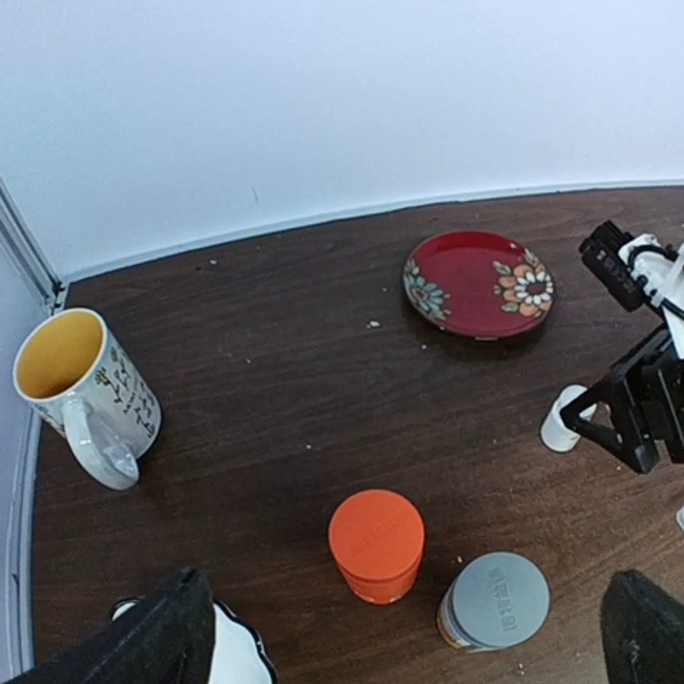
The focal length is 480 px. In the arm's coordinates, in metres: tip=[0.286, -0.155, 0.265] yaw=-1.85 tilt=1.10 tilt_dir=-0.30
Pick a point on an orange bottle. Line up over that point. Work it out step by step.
Orange bottle: at (378, 526)
Spot straight below the gripper: (396, 657)
Gap right in the image ≈ -0.012 m
Gap up in the image ≈ 0.066 m
Image right, in the arm's axes = (cos(yaw), sin(yaw)) = (cos(-1.85), sin(-1.85)) = (-0.276, -0.961)
Image up, in the arm's axes = (-sin(yaw), cos(yaw)) = (0.961, -0.276)
Move = gap right × image right + gap up × image up = -0.012 × (-0.276, -0.961) + 0.066 × (0.961, -0.276) = (0.067, -0.007) m
New position = tip + move = (0.286, -0.155) + (0.067, -0.007) = (0.353, -0.162) m
Length of the move = √(0.067² + (-0.007)²) = 0.067 m
Lined up already (within 0.02 m)? 0.067 ≥ 0.02, so no
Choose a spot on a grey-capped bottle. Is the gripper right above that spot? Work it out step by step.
Grey-capped bottle: at (495, 606)
Spot straight below the gripper: (396, 657)
Gap right in the image ≈ 0.049 m
Gap up in the image ≈ 0.021 m
Image right, in the arm's axes = (cos(yaw), sin(yaw)) = (cos(-1.85), sin(-1.85)) = (-0.276, -0.961)
Image up, in the arm's axes = (-sin(yaw), cos(yaw)) = (0.961, -0.276)
Move = gap right × image right + gap up × image up = 0.049 × (-0.276, -0.961) + 0.021 × (0.961, -0.276) = (0.007, -0.053) m
New position = tip + move = (0.286, -0.155) + (0.007, -0.053) = (0.293, -0.208) m
Length of the move = √(0.007² + (-0.053)²) = 0.053 m
Lined up (within 0.02 m)? 0.053 ≥ 0.02, so no
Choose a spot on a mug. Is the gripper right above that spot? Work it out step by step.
Mug: at (96, 423)
Spot straight below the gripper: (396, 657)
Gap right in the image ≈ -0.223 m
Gap up in the image ≈ 0.129 m
Image right, in the arm's axes = (cos(yaw), sin(yaw)) = (cos(-1.85), sin(-1.85)) = (-0.276, -0.961)
Image up, in the arm's axes = (-sin(yaw), cos(yaw)) = (0.961, -0.276)
Move = gap right × image right + gap up × image up = -0.223 × (-0.276, -0.961) + 0.129 × (0.961, -0.276) = (0.186, 0.179) m
New position = tip + move = (0.286, -0.155) + (0.186, 0.179) = (0.472, 0.024) m
Length of the move = √(0.186² + 0.179²) = 0.258 m
Lined up (within 0.02 m)? 0.258 ≥ 0.02, so no
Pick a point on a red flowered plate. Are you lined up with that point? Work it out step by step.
Red flowered plate: at (479, 285)
Spot straight below the gripper: (396, 657)
Gap right in the image ≈ 0.080 m
Gap up in the image ≈ 0.351 m
Image right, in the arm's axes = (cos(yaw), sin(yaw)) = (cos(-1.85), sin(-1.85)) = (-0.276, -0.961)
Image up, in the arm's axes = (-sin(yaw), cos(yaw)) = (0.961, -0.276)
Move = gap right × image right + gap up × image up = 0.080 × (-0.276, -0.961) + 0.351 × (0.961, -0.276) = (0.315, -0.174) m
New position = tip + move = (0.286, -0.155) + (0.315, -0.174) = (0.601, -0.329) m
Length of the move = √(0.315² + (-0.174)²) = 0.360 m
Lined up (within 0.02 m)? 0.360 ≥ 0.02, so no
